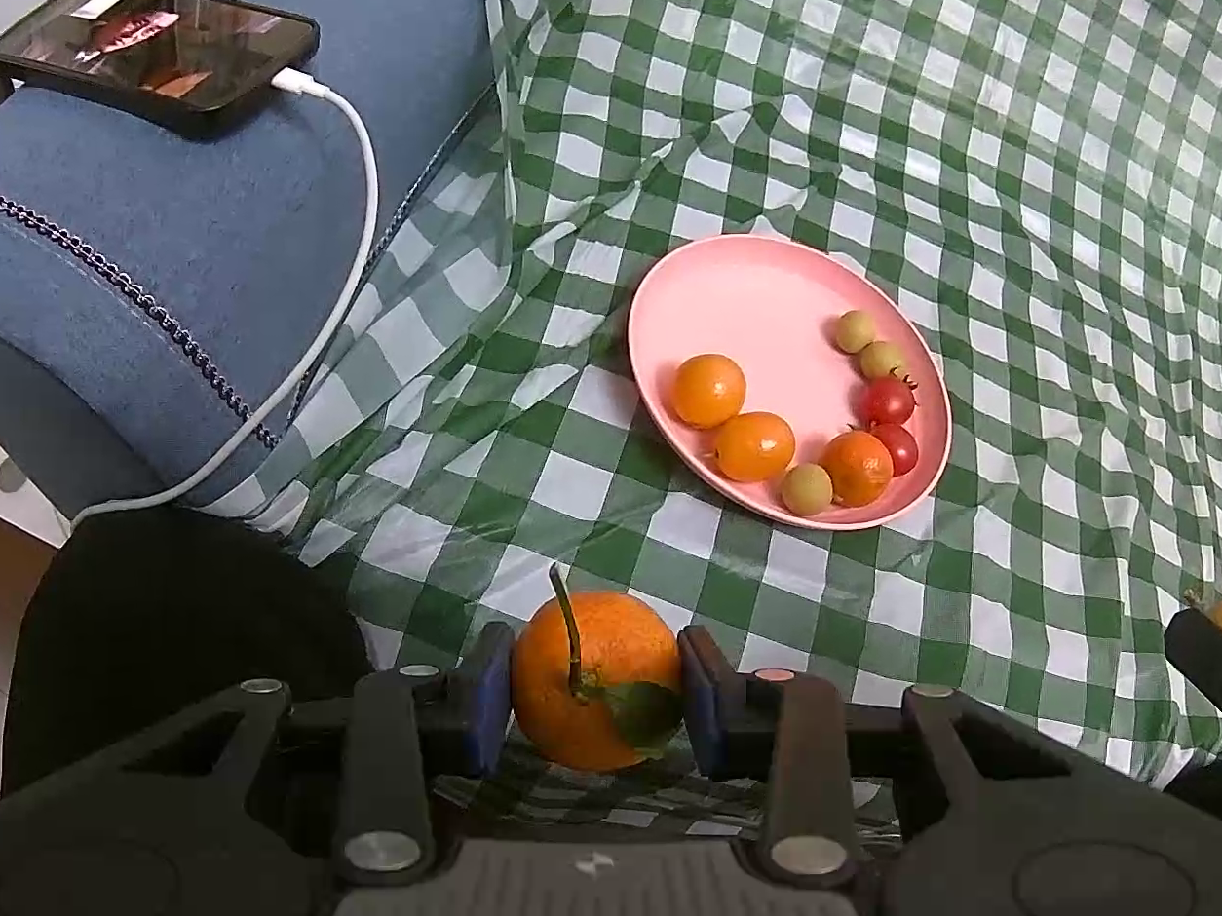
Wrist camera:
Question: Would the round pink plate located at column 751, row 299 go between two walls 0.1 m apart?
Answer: no

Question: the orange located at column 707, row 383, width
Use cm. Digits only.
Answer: 3.7

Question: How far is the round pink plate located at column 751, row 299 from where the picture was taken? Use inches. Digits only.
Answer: 16.7

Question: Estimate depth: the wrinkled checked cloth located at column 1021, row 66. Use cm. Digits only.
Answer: 52.0

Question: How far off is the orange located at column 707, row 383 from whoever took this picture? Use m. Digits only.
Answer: 0.353

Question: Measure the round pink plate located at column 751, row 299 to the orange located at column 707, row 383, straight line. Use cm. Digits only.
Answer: 10.0

